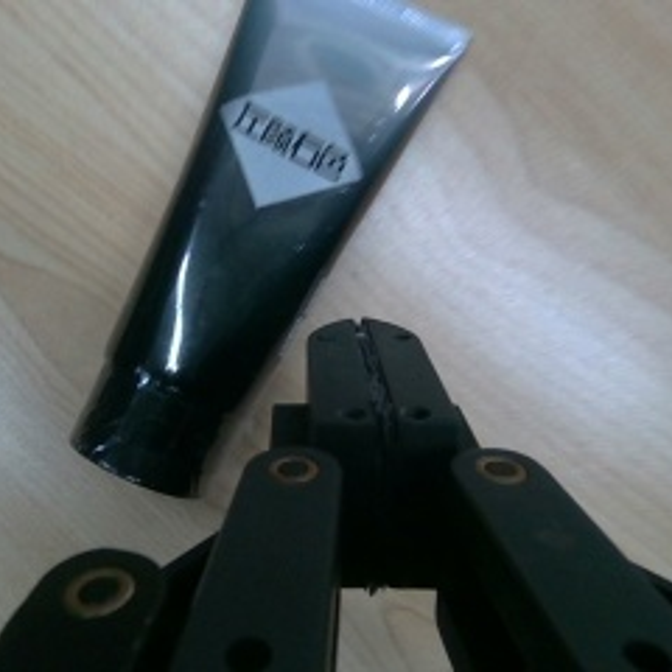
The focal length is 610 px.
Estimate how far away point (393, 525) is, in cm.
7.8
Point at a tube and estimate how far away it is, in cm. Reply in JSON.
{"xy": [340, 63], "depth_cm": 16.0}
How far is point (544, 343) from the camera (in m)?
0.17
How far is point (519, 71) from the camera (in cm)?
17.2
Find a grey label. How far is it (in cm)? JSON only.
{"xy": [289, 138], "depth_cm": 15.3}
